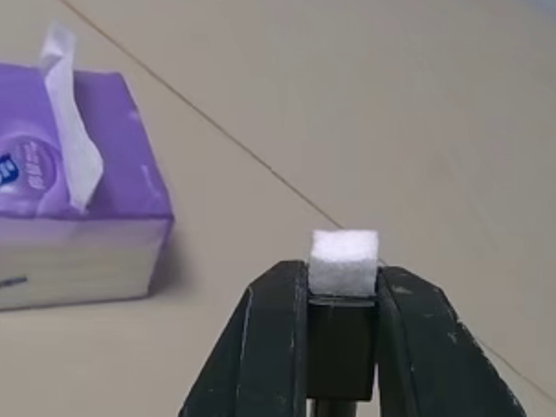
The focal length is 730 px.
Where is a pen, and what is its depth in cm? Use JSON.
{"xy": [340, 342], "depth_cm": 12.0}
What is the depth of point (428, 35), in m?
0.799
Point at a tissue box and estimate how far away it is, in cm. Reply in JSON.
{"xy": [54, 195], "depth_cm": 32.1}
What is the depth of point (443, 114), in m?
0.665
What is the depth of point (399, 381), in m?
0.095
